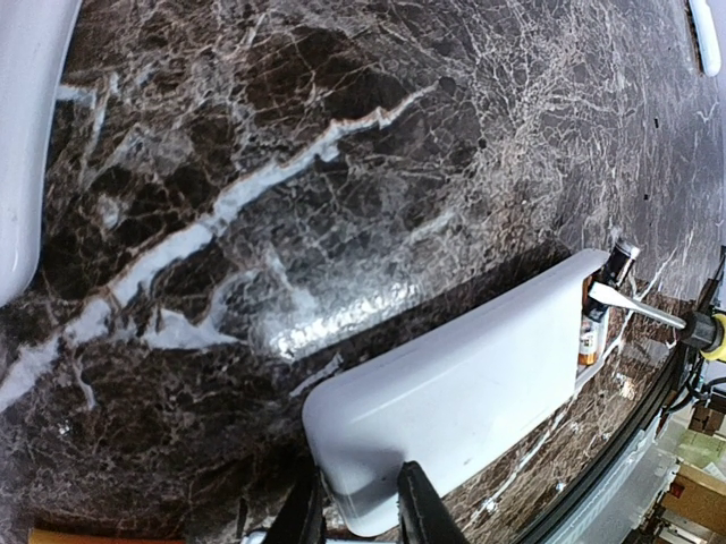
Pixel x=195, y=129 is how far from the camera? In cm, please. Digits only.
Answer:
7.0
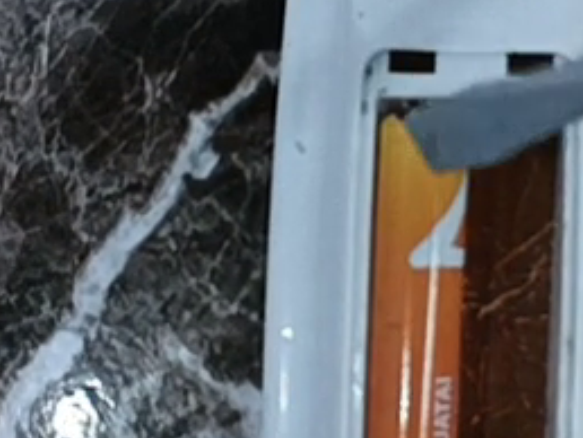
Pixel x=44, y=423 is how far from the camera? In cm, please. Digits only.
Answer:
11.2
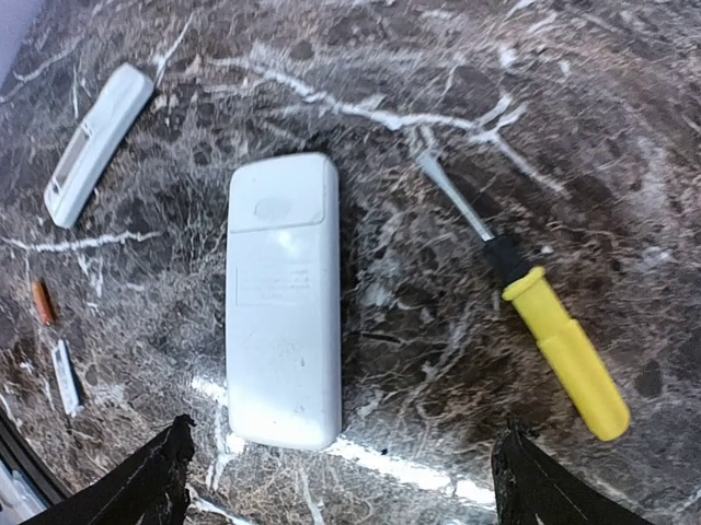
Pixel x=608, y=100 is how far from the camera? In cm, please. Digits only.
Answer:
13.9
